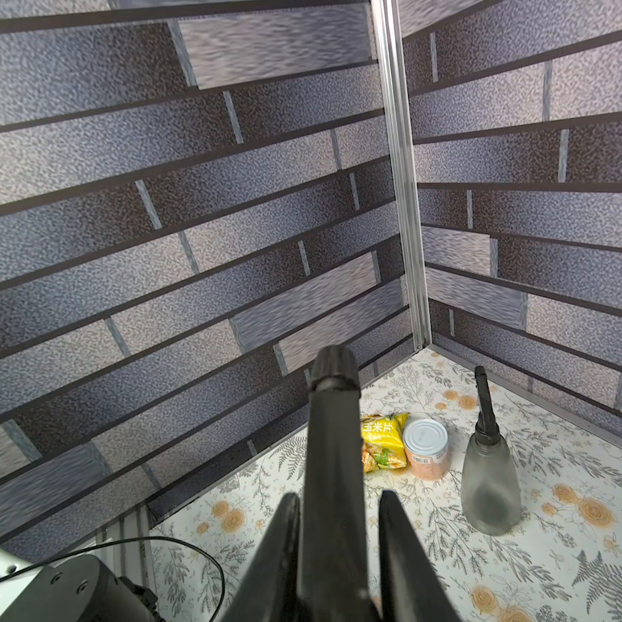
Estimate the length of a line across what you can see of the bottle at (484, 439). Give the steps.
True span: about 23.1 cm
Edge pixels: (476, 367), (495, 535)
Span in the image = sqrt((495 - 476)^2 + (535 - 367)^2) = 169 px
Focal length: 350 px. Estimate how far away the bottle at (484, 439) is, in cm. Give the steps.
Depth = focal length * true span / span in the image = 350 * 23.1 / 169 = 47.8 cm
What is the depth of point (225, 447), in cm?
73.8
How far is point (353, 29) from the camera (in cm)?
64.1
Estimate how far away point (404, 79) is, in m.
0.698
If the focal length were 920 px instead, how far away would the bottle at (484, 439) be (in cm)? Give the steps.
Depth = focal length * true span / span in the image = 920 * 23.1 / 169 = 125.8 cm
